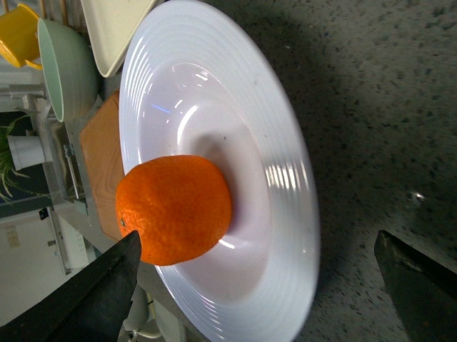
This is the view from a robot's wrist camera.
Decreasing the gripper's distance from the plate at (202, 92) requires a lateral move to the left.
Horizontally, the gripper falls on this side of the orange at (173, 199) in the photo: right
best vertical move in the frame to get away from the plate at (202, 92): down
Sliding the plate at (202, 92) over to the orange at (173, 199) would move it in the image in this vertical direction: down.
